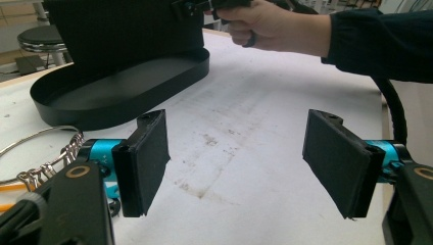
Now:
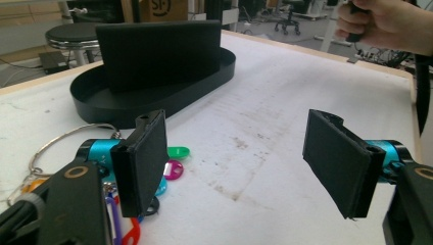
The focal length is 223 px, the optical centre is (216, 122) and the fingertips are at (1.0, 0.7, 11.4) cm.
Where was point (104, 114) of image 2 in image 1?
[68, 116]
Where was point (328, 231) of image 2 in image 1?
[293, 223]
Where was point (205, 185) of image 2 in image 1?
[171, 183]
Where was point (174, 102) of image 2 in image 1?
[145, 101]
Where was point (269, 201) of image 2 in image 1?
[235, 197]
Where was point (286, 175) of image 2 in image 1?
[254, 169]
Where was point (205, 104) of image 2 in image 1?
[177, 102]
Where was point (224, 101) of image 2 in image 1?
[196, 98]
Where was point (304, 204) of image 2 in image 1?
[271, 198]
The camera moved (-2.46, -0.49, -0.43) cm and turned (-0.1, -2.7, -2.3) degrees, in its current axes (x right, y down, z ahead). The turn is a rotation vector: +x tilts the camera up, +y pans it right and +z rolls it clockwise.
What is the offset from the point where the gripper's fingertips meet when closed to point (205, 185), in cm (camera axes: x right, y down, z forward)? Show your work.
In image 1: (171, 183)
Lens distortion: small
Corrected for the turn = (171, 183) rotated by (0.1, 2.7, 2.3) degrees = (179, 180)
Disparity in x = 179 - 205 = -26 px
Pixels from centre = 179 - 216 = -37 px
Depth = (focal length × move right - pixels from centre × move ahead) / disparity = (223 × (-2.46) - (-37) × (-0.43)) / (-26) = (-548.58 - 15.91) / (-26) = -564.49 / (-26) = 21.7 cm
Right of the camera = (x - centre x) × depth / focal length = (205 - 216) × 21.7 / 223 = -1.1 cm
Down from the camera = (y - centre y) × depth / focal length = (185 - 122) × 21.7 / 223 = 6.1 cm
Offset = (right, down, depth) - fingertips = (-1.1, 6.1, 21.7) - (1.0, 0.7, 11.4) = (-2.1, 5.4, 10.3) cm
If I closed now, would that point be between the fingertips? no
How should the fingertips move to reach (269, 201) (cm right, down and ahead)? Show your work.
In image 1: (235, 197)
Lens distortion: small
Corrected for the turn = (235, 197) rotated by (0.1, 2.7, 2.3) degrees = (243, 198)
Disparity in x = 243 - 269 = -26 px
Pixels from centre = 243 - 216 = 27 px
Depth = (focal length × move right - pixels from centre × move ahead) / disparity = (223 × (-2.46) - 27 × (-0.43)) / (-26) = (-548.58 - (-11.61)) / (-26) = -536.97 / (-26) = 20.7 cm
Right of the camera = (x - centre x) × depth / focal length = (269 - 216) × 20.7 / 223 = 4.9 cm
Down from the camera = (y - centre y) × depth / focal length = (201 - 122) × 20.7 / 223 = 7.3 cm
Offset = (right, down, depth) - fingertips = (4.9, 7.3, 20.7) - (1.0, 0.7, 11.4) = (3.9, 6.6, 9.3) cm
If I closed now, would that point be between the fingertips? no
